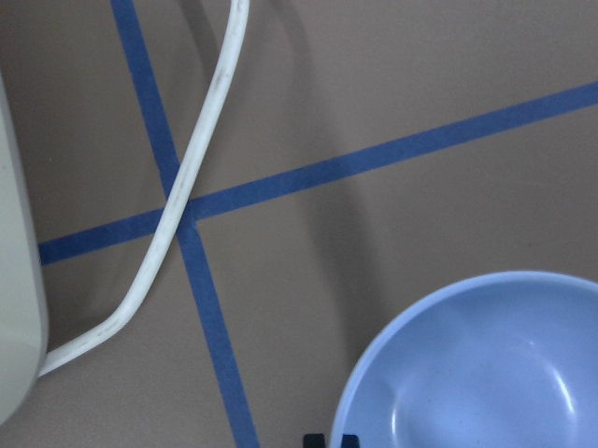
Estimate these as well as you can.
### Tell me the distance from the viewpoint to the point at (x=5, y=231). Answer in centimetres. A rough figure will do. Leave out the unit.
16

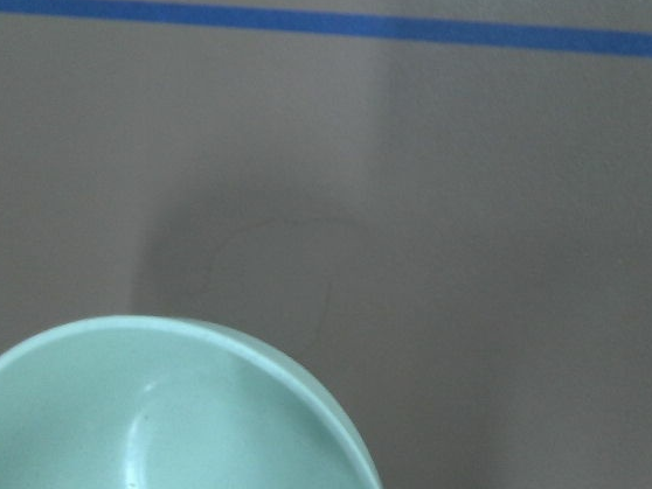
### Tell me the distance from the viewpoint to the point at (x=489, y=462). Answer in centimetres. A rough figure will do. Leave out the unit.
24

